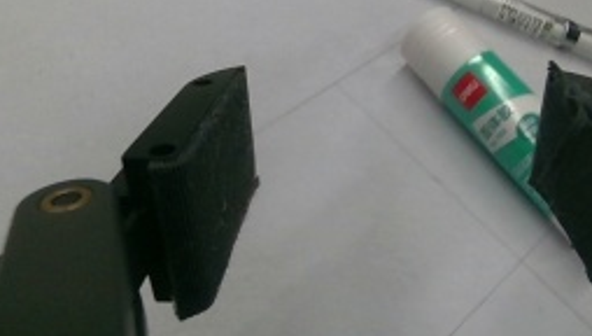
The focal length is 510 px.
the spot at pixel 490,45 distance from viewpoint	20.0 cm
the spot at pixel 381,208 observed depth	16.5 cm
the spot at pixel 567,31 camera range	19.6 cm
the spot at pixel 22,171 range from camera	17.0 cm
